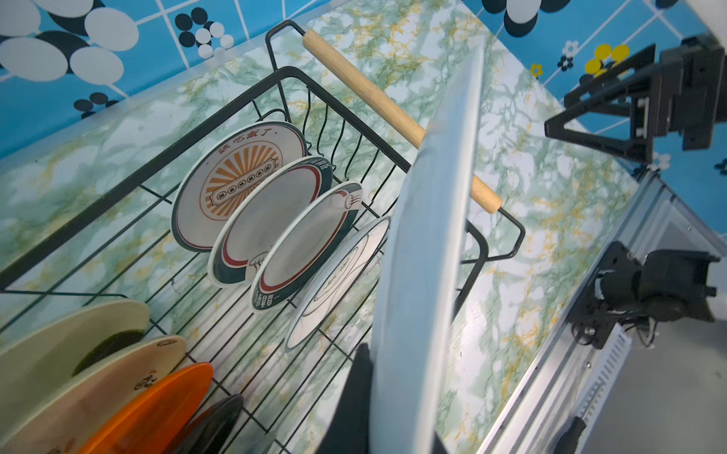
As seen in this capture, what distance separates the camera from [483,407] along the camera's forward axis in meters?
0.381

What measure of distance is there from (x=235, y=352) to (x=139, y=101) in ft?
1.307

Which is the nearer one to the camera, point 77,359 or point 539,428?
point 77,359

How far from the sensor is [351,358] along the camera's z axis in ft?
1.180

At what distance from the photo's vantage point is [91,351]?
0.279 m

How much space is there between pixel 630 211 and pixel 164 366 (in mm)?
835

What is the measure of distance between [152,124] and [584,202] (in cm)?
79.4

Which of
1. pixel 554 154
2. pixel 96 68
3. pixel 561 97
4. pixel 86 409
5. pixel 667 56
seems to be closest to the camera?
pixel 667 56

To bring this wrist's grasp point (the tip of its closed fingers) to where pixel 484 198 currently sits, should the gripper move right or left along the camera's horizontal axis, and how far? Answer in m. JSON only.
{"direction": "right", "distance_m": 0.103}

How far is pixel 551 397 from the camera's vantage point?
40.3cm

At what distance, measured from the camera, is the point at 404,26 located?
55.6 cm

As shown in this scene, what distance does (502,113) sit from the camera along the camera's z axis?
0.543 metres

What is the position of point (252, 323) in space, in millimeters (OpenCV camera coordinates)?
(-177, 146, 352)

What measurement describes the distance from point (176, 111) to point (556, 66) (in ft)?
2.577

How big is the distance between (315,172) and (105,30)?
35.0 cm

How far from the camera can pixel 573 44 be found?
55.3 cm

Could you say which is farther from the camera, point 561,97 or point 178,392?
point 561,97

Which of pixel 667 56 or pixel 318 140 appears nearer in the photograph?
pixel 667 56

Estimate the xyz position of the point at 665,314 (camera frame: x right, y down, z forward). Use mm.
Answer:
(394, 136, 350)

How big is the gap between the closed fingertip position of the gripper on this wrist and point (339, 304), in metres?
0.303

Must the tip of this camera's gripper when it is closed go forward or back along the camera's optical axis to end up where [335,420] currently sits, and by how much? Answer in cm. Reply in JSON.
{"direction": "back", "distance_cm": 3.1}

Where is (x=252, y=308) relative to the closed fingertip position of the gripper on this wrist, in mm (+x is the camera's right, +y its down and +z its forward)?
(-129, 42, 164)

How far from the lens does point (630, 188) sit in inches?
21.89

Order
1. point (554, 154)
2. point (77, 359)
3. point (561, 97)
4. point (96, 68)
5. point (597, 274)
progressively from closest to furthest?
point (77, 359), point (96, 68), point (597, 274), point (554, 154), point (561, 97)

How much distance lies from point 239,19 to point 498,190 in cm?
56.5

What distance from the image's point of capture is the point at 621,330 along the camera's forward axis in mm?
452

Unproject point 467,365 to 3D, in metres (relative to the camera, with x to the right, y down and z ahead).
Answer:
(0.135, 0.224, 0.393)
